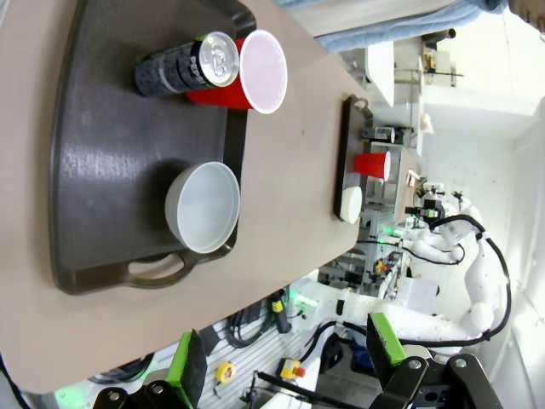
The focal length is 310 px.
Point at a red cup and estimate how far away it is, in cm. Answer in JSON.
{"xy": [373, 165], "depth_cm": 96.5}
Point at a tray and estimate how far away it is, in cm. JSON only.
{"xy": [123, 144], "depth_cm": 30.6}
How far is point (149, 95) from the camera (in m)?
0.32
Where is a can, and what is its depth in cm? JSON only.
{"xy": [205, 63], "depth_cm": 24.3}
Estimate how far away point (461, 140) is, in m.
4.33
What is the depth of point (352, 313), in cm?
100.7
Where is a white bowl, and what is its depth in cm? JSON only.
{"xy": [203, 196], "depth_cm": 40.9}
